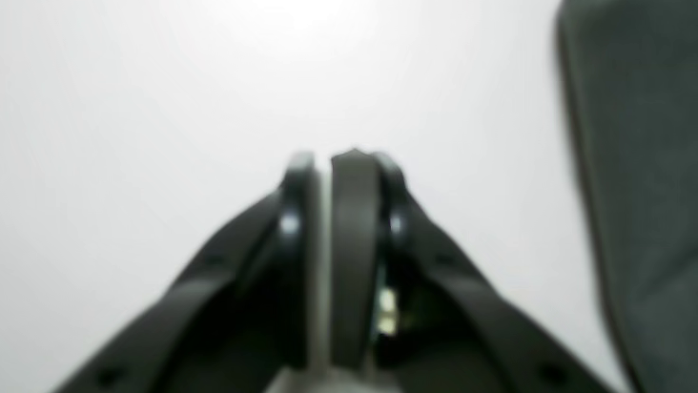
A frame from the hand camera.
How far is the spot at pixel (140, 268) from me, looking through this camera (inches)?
Looks like 4.9 in.
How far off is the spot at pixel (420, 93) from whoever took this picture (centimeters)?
11.4 cm from the camera.
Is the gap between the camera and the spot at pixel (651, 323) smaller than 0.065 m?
No.
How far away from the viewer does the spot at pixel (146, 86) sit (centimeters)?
I'd estimate 11.7 cm.
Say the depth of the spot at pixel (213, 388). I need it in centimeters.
Approximately 7.6 cm.
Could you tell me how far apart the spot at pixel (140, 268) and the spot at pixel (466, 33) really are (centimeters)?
Roughly 9.2 cm.
